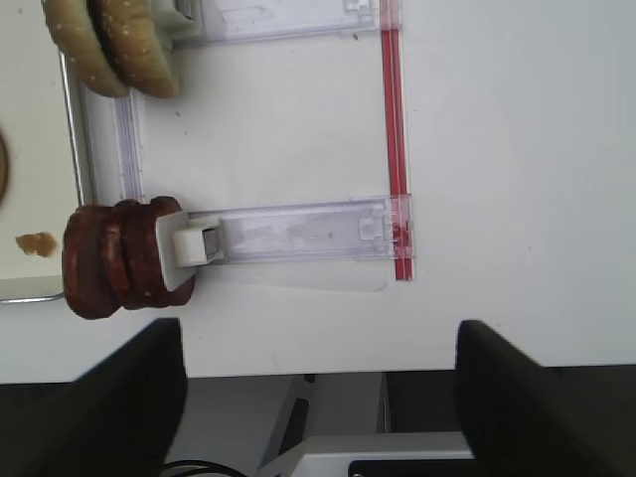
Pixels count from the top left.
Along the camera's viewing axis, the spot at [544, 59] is 0.273 metres out.
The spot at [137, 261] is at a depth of 0.248 metres.
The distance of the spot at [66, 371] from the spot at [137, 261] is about 0.130 metres.
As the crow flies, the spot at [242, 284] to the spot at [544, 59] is 0.219 metres.
